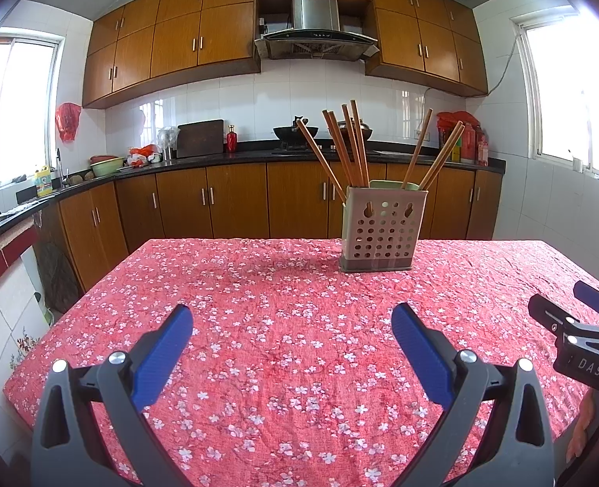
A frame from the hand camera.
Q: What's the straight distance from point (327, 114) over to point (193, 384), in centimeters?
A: About 34.9 centimeters.
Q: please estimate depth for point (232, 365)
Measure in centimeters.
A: About 22.7 centimeters.
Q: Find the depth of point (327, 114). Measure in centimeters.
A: About 28.0 centimeters.
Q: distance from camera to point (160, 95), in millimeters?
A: About 1658 millimeters.
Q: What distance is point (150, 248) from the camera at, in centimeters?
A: About 49.4 centimeters.
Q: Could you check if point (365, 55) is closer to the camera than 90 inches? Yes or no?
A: Yes.
